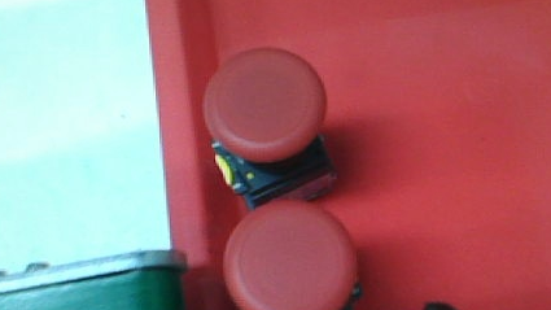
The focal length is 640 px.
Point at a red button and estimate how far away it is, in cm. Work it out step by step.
Location: (289, 254)
Opposite edges: (224, 265), (355, 265)
Size in the image = 355 - 224 = 131 px
Physical size ≈ 3.8 cm
Distance from the camera = focal length × physical size / size in the image = 640 × 3.8 / 131 = 18.6 cm
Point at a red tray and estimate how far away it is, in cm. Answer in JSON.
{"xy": [506, 40], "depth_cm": 28.5}
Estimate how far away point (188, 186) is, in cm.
24.0
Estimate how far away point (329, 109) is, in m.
0.279
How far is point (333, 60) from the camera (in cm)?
28.6
